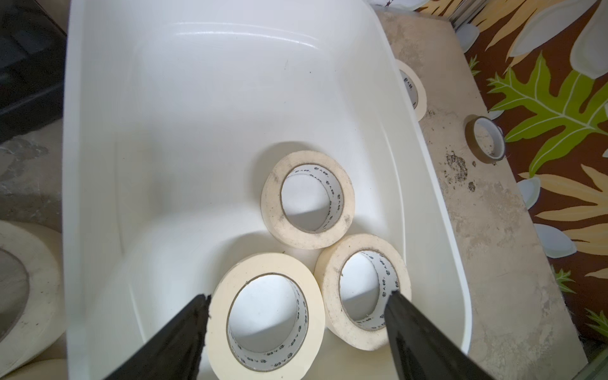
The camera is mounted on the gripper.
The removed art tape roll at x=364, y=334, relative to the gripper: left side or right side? right
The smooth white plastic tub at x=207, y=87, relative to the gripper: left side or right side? left
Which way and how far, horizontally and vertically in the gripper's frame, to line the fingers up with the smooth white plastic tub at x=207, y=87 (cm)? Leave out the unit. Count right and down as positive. [-12.4, -7.0]
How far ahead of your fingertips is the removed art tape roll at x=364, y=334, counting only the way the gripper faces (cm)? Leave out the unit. 7.4
